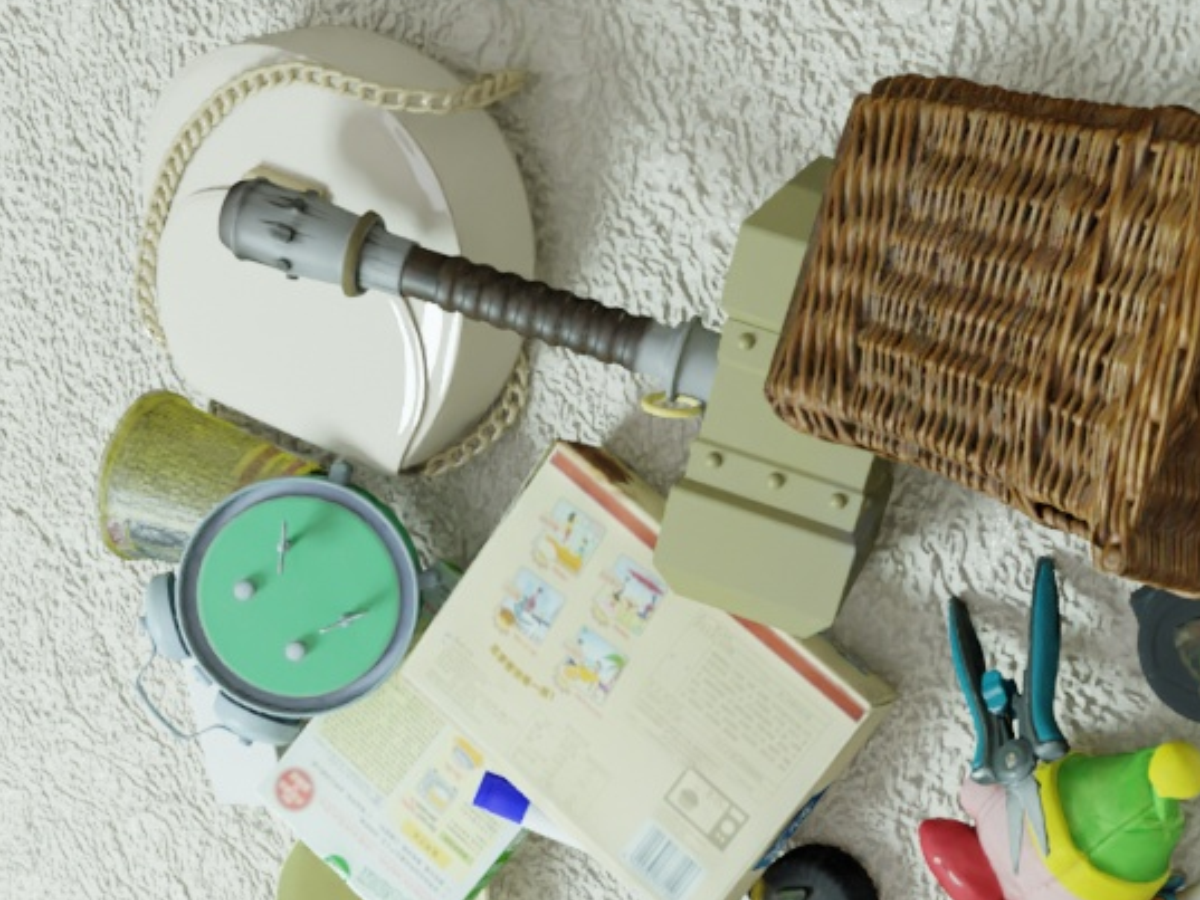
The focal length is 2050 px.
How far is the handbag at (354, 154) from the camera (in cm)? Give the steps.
Edge pixels: (369, 30), (369, 471)
Physical span ≈ 22.5 cm
Span in pixels = 471 - 30 = 441 px
Depth = focal length × physical span / span in pixels = 2050 × 22.5 / 441 = 104.6 cm
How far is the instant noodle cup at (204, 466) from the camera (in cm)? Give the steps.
Edge pixels: (98, 474), (323, 474)
Physical span ≈ 12.5 cm
Span in pixels = 323 - 98 = 225 px
Depth = focal length × physical span / span in pixels = 2050 × 12.5 / 225 = 113.9 cm
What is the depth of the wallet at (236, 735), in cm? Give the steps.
Edge pixels: (185, 668), (299, 732)
Physical span ≈ 7.7 cm
Span in pixels = √((299 - 185)² + (732 - 668)²) = 131 px
Depth = focal length × physical span / span in pixels = 2050 × 7.7 / 131 = 120.5 cm
